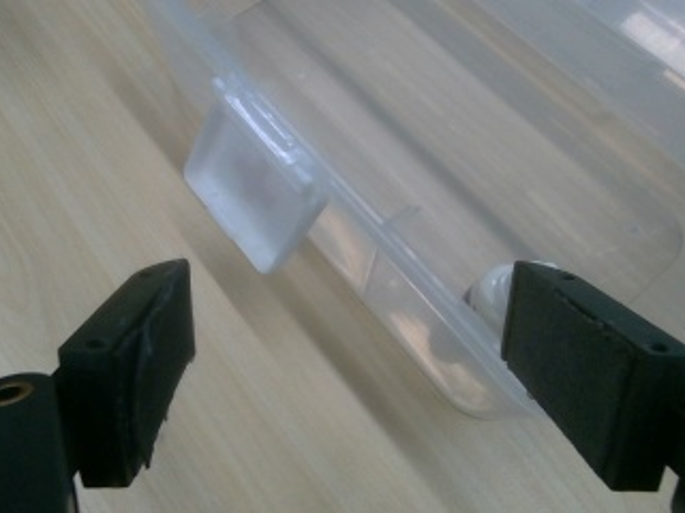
distance from pixel (84, 127) to pixel (238, 492)? Answer in cm. Roughly is fine.
~24 cm

Say the depth of pixel (469, 332). Answer in cm. Roughly is fine.
~16 cm

Estimate the extra distance from the camera to pixel (84, 127) compared with pixel (202, 390). Answer in cm. Roughly is fine.
~5 cm

What's the camera depth reading for pixel (238, 492)? Answer in cm. Roughly is fine.
~22 cm

From where this photo was taken, how far away is pixel (377, 323)? Answer in cm. Roughly is fine.
~25 cm

Q: distance between pixel (469, 332) and pixel (377, 323)? Answer in cm. Roughly is fine.
~9 cm

From this vantage point, how far off is pixel (424, 182)? Answer in cm. Roughly is fine.
~28 cm

